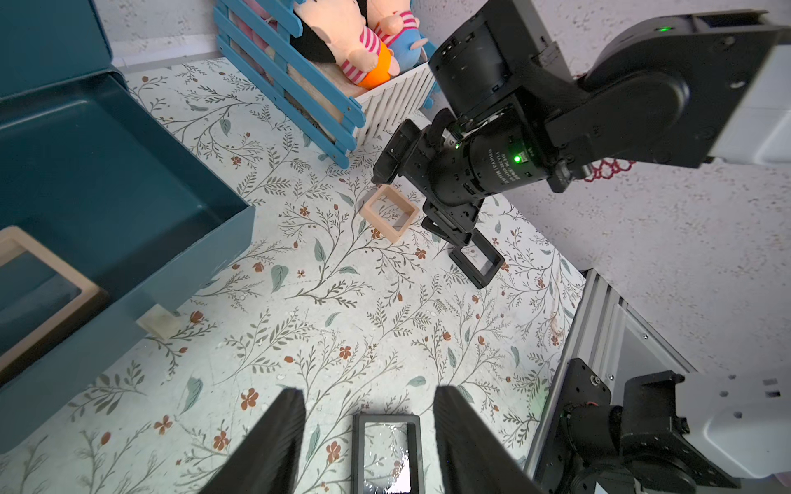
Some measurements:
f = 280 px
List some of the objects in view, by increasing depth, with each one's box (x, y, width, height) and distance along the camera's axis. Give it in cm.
1. black rectangular frame: [351, 413, 74, 81], 28.0 cm
2. blue wooden crate: [214, 0, 151, 168], 35.5 cm
3. plush doll: [294, 0, 106, 89], 40.2 cm
4. beige rectangular frame: [360, 184, 60, 60], 40.7 cm
5. plush doll: [366, 0, 62, 71], 43.4 cm
6. white plastic basket: [353, 52, 82, 95], 45.5 cm

